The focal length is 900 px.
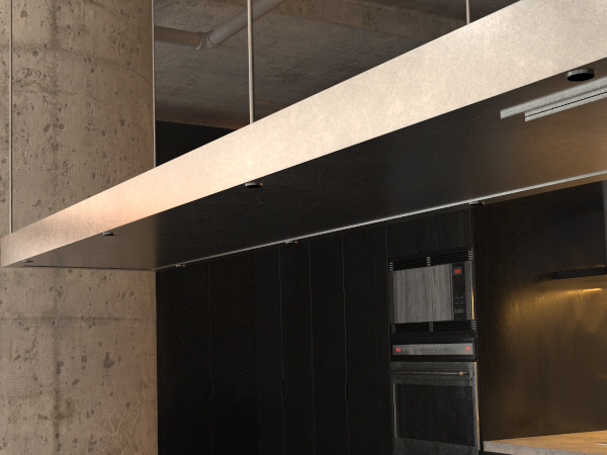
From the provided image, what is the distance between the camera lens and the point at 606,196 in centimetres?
472

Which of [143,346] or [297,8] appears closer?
[143,346]

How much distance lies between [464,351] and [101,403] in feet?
7.09

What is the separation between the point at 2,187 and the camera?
119 inches

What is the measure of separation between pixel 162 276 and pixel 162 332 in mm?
378

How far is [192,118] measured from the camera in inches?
265

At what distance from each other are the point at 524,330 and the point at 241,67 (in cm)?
231

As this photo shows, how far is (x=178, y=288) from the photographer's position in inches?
240

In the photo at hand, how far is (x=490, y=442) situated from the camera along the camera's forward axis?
447 cm

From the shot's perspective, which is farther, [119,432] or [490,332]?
[490,332]

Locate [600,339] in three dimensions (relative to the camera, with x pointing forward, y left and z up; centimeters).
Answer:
(507, -163, -62)

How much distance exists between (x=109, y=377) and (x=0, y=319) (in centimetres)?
44

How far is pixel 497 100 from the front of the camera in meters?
1.01

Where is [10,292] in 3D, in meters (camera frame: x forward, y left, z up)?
(2.98, 1.00, -0.22)

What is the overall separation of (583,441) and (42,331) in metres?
2.78

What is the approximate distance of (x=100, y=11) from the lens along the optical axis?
3.30m

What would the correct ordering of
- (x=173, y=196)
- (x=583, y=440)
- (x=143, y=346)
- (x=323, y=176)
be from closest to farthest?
1. (x=323, y=176)
2. (x=173, y=196)
3. (x=143, y=346)
4. (x=583, y=440)

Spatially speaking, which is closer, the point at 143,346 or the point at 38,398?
the point at 38,398

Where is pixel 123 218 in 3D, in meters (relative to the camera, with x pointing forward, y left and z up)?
(1.87, 0.38, 0.02)

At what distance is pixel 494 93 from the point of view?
3.27 feet

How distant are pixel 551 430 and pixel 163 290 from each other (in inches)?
105

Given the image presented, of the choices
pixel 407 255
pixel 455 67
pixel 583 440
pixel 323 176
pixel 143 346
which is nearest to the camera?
pixel 455 67

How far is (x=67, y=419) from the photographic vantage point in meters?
3.00
